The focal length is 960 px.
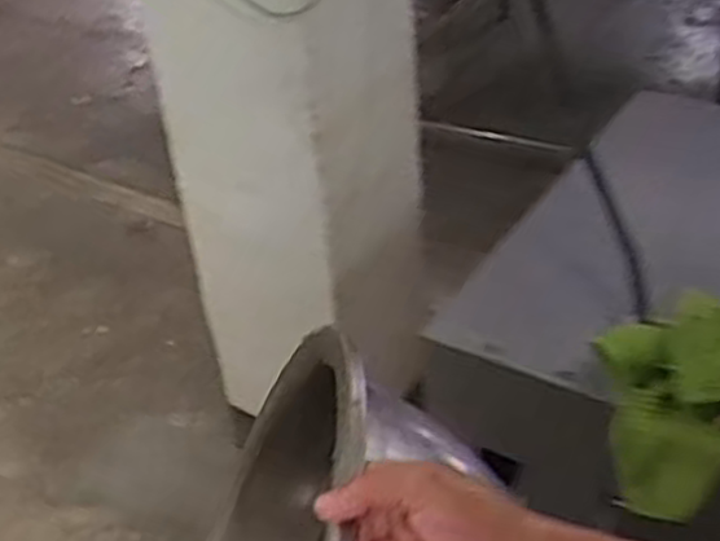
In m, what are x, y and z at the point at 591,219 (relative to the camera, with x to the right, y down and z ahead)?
(0.326, -0.073, 1.362)

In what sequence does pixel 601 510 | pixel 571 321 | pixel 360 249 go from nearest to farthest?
1. pixel 601 510
2. pixel 571 321
3. pixel 360 249

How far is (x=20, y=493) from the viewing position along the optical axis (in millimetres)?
1900

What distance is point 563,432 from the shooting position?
1678 millimetres

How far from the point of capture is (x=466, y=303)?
4.571 ft

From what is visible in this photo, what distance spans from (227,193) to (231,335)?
1.168 feet

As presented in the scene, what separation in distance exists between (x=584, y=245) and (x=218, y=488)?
40.41 inches

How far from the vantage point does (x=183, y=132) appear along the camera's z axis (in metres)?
1.441

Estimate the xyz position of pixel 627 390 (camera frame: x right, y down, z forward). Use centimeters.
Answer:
(28.5, 12.8, 103.5)

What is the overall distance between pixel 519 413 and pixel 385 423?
1.014m

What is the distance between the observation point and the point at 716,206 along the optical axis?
1.362m

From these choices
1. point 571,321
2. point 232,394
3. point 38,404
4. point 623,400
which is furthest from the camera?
point 38,404

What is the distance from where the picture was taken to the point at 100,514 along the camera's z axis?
1890mm

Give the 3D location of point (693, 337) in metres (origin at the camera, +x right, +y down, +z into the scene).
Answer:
(0.356, 0.071, 1.038)

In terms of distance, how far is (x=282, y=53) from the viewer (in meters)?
1.285

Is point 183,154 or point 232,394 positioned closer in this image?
point 183,154

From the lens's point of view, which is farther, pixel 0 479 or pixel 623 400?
pixel 0 479

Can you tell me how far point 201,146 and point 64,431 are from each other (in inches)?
36.32

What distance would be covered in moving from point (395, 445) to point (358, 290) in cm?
93.6

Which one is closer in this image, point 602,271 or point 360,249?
point 602,271

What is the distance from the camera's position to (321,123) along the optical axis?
4.539ft

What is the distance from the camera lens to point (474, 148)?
112.59 inches

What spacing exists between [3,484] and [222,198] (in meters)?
0.824
